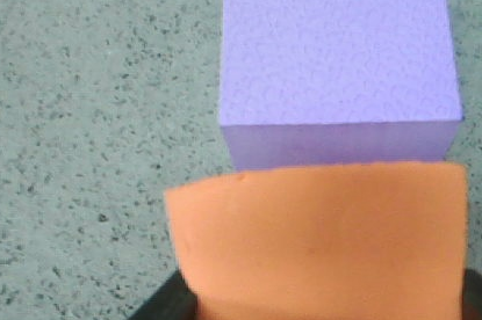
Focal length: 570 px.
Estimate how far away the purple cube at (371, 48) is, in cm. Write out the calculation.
Physical size ≈ 5.9 cm
Opposite edges: (222, 53), (454, 46)
Apparent size = √((454 − 222)² + (53 − 46)²) = 232 px
Depth = focal length × physical size / apparent size = 570 × 5.9 / 232 = 14.5 cm
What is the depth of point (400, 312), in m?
0.104
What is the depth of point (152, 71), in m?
0.215
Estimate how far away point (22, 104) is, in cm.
21.0
